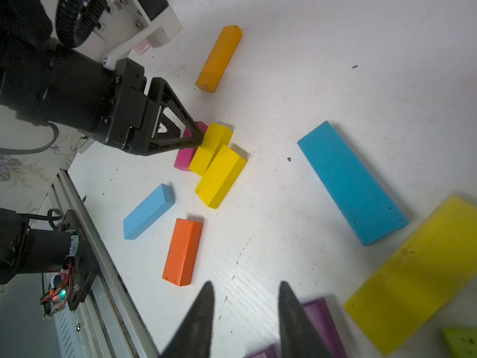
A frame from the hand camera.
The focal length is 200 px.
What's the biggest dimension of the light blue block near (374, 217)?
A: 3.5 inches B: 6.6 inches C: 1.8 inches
A: 3.5 inches
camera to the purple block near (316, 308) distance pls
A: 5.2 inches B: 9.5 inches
A: 5.2 inches
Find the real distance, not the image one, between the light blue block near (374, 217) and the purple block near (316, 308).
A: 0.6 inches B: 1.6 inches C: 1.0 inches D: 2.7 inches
D: 2.7 inches
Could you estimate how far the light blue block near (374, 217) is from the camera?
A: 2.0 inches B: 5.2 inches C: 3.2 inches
B: 5.2 inches
